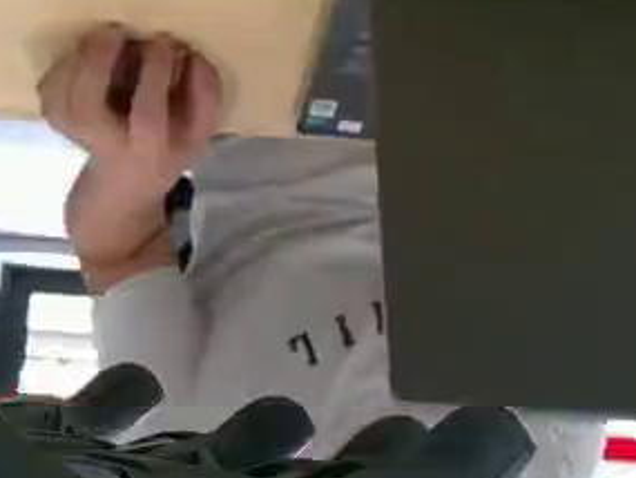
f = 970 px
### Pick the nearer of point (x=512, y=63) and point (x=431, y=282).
Point (x=431, y=282)

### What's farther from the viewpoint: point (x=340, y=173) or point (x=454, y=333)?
Point (x=340, y=173)

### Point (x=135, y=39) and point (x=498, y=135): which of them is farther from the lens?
Point (x=135, y=39)

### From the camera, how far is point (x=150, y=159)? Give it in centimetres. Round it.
~63 centimetres

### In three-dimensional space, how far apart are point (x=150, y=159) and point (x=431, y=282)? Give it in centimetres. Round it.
~32 centimetres

